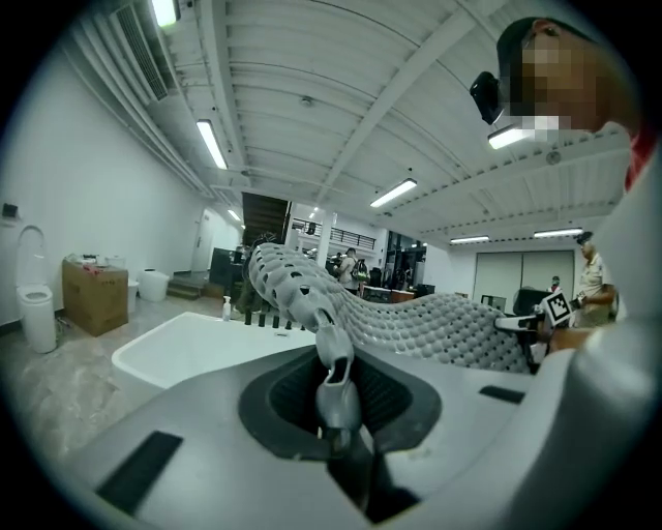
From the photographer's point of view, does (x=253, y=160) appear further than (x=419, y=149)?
Yes

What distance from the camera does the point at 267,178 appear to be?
10.400ft

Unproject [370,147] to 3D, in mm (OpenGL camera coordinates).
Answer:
(562, 1721, -1929)

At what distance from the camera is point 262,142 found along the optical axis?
2.016m

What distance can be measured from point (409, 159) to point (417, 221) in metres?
2.477

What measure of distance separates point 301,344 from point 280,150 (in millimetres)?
2846

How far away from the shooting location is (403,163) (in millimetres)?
2077

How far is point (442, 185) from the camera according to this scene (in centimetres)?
233.0

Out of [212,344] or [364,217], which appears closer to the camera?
[212,344]

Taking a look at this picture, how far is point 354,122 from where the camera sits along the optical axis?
1.539 meters

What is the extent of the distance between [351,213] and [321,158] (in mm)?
1899

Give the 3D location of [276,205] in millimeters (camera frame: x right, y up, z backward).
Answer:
(-1531, 1654, -4020)

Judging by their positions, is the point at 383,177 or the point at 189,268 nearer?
the point at 383,177

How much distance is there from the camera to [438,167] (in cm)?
191.9

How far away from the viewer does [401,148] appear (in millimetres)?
1799

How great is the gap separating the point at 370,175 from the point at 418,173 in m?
0.846

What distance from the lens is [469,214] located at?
292.3cm
